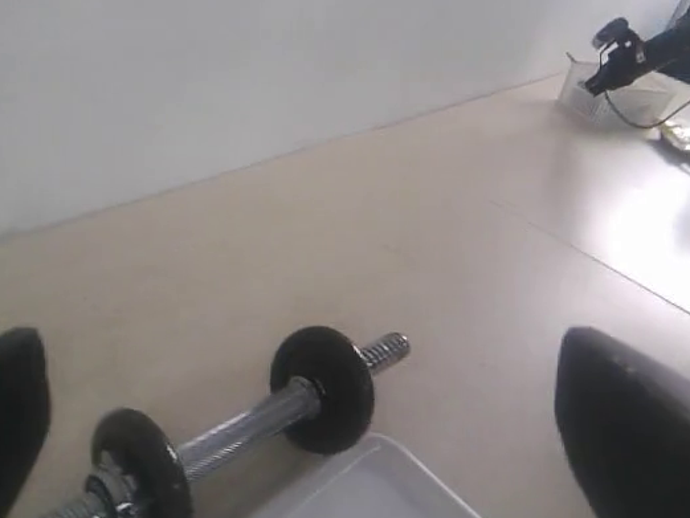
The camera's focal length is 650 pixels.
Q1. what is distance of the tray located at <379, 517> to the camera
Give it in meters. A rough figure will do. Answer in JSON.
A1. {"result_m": 0.46}

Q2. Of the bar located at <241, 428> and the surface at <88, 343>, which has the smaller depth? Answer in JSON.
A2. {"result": "bar located at <241, 428>"}

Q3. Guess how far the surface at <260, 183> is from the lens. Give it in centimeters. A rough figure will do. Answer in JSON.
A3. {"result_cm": 81}

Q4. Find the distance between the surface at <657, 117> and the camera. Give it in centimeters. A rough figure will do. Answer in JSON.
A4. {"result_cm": 124}

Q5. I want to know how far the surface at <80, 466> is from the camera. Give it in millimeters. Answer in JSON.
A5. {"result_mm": 444}

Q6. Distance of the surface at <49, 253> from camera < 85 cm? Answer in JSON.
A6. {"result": true}

